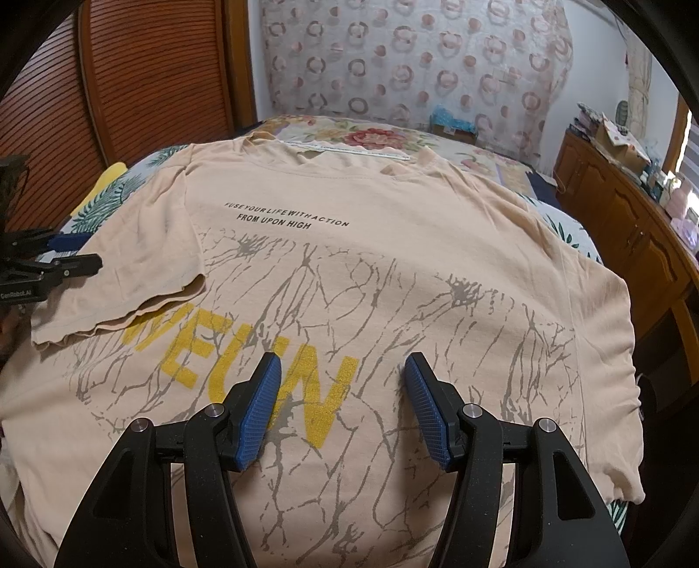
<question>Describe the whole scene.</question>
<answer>A pale peach garment with dark branching lines and yellow letters is spread out over a bed with patterned bedding. Behind it hangs a sheer curtain with ring shapes, with slatted brown wood on the left and a cluttered wooden cabinet on the right. Black gripper fingers with blue pads reach in from the bottom, and part of another black device shows at the left edge.</answer>
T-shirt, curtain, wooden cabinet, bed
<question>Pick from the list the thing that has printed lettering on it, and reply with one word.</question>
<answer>T-shirt</answer>
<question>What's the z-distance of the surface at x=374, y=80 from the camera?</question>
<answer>1490mm</answer>
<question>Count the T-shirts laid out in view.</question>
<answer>One T-shirt.</answer>
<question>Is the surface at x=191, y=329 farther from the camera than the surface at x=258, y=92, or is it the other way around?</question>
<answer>the surface at x=258, y=92</answer>
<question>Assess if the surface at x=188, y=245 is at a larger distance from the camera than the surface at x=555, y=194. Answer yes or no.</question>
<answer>no</answer>
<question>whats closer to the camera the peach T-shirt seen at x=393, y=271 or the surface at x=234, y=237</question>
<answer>the peach T-shirt seen at x=393, y=271</answer>
